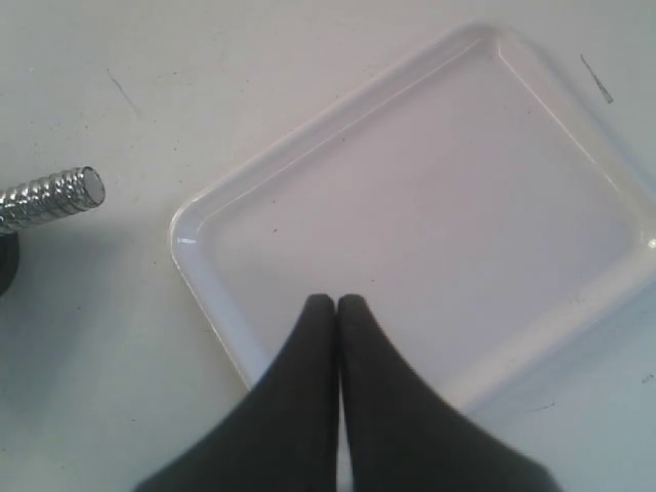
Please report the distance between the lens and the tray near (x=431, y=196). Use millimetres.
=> 342
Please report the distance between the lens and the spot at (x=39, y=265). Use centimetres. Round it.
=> 34
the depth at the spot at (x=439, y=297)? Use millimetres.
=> 326
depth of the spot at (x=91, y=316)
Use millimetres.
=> 334
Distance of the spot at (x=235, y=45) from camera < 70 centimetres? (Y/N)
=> Y
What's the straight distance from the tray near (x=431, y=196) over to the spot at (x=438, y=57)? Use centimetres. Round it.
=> 10
